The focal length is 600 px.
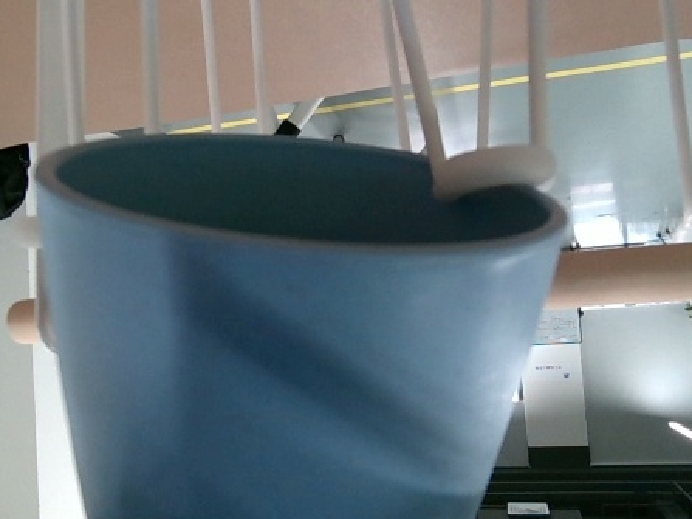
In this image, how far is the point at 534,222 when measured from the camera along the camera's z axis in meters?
0.100

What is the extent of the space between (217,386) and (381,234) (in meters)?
0.060

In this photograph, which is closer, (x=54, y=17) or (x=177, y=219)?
(x=177, y=219)

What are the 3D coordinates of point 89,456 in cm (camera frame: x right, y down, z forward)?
(-3.9, 3.0, 8.9)

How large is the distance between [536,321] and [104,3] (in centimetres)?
30.8

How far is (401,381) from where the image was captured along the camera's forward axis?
7.8 cm

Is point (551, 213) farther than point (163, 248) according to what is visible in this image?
Yes

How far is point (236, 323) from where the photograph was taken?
72 mm

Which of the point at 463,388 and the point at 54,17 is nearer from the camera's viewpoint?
the point at 463,388

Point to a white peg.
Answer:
(494, 172)

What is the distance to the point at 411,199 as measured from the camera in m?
0.122

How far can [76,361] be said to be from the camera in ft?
0.272

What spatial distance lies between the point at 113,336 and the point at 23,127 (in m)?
0.479

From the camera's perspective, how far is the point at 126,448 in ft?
0.273

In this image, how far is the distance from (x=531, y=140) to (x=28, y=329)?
16.7 cm

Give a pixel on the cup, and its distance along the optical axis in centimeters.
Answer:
[293, 411], 7.7 centimeters

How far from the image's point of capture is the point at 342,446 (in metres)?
0.080

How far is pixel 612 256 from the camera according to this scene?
0.136 metres

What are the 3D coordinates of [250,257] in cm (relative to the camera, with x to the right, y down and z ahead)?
(-1.1, 0.0, 6.8)
